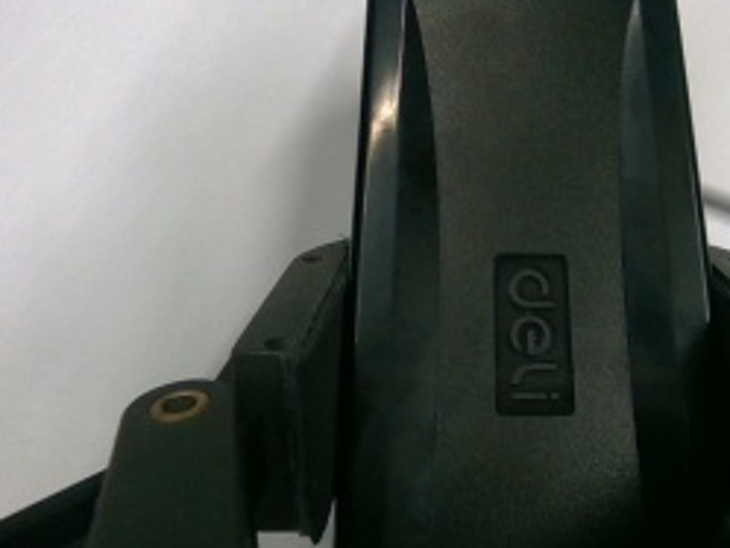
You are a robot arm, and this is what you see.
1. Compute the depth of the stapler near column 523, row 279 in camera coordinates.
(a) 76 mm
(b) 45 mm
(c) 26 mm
a
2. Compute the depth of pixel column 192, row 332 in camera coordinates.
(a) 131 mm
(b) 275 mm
a
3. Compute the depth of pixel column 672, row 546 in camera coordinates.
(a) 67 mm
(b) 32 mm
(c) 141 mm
a
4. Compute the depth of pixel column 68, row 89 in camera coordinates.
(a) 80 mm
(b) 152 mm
b
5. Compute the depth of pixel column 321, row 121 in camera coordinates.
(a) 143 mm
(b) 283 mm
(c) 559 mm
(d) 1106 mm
a
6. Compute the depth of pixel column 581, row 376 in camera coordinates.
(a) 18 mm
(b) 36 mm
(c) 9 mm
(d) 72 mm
d
